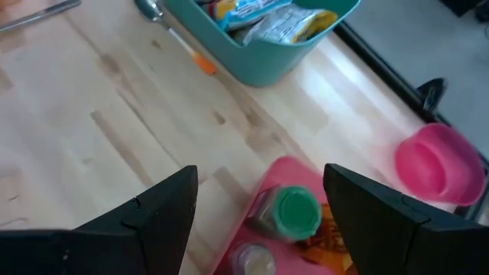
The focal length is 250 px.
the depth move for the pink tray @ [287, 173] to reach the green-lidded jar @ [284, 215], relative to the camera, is closer
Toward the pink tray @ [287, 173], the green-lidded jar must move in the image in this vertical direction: up.
